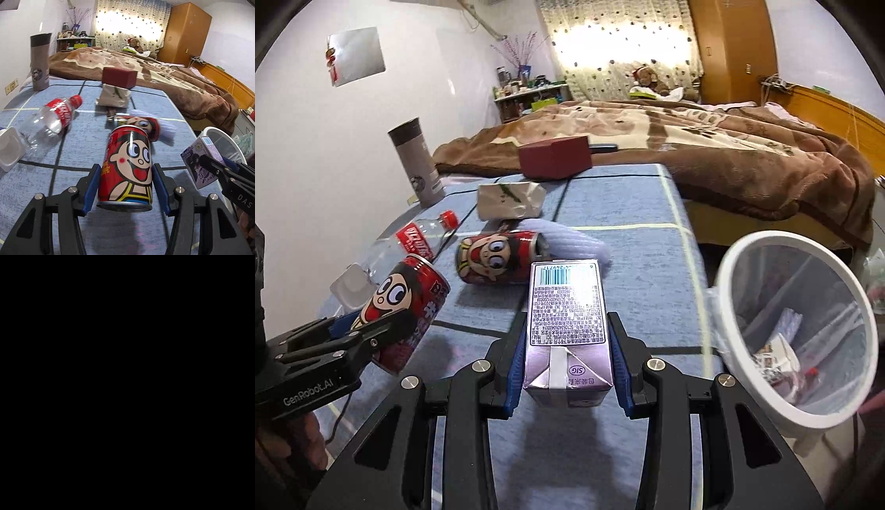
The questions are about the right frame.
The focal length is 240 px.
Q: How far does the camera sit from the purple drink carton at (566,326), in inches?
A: 4.0
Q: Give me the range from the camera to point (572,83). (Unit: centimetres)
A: 200.6
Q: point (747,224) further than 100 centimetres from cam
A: No.
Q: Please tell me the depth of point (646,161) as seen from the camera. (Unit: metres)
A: 0.550
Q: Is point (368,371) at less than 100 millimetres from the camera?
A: No.
